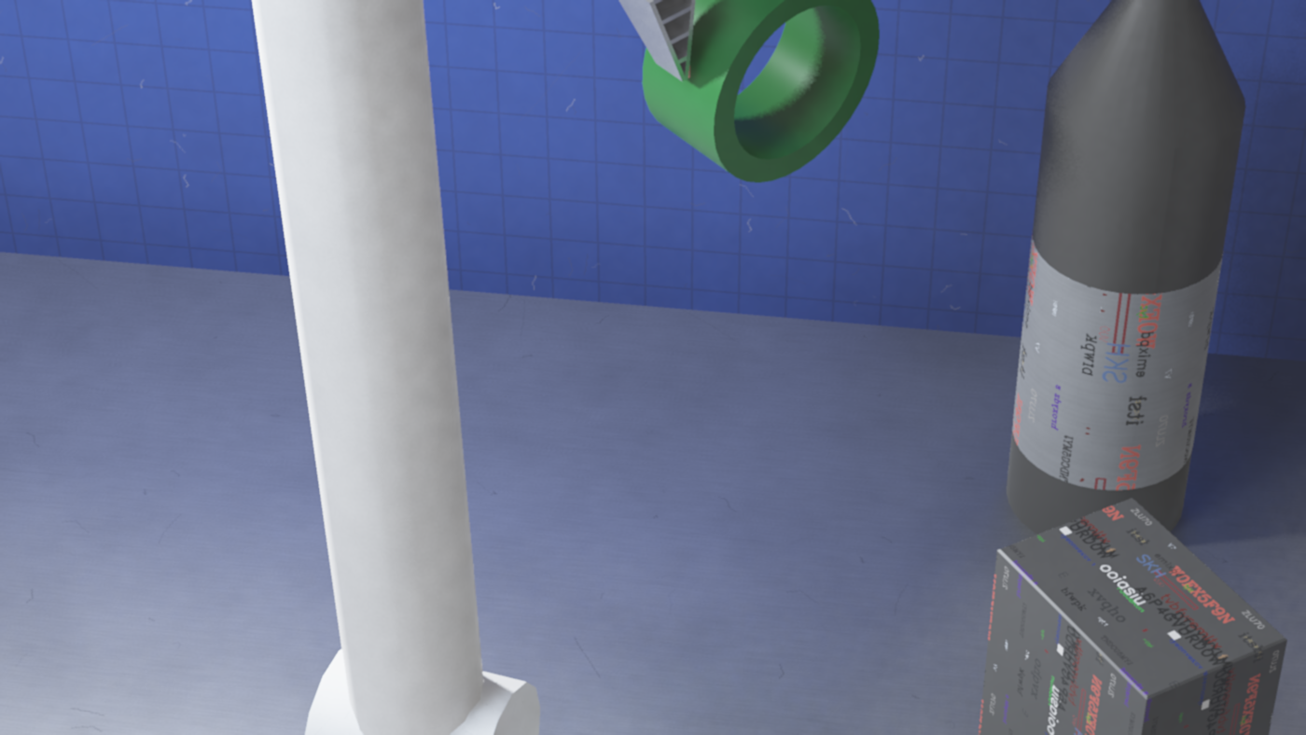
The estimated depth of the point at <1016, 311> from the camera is 1.45 metres.
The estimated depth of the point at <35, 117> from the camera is 1.47 metres.
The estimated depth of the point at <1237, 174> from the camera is 1.37 metres.
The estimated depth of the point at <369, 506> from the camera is 0.78 metres.
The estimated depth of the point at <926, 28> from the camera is 1.35 metres.
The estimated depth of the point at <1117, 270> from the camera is 1.15 metres.
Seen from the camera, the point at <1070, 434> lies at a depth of 1.21 metres.
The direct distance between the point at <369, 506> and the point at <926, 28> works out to 0.65 metres.
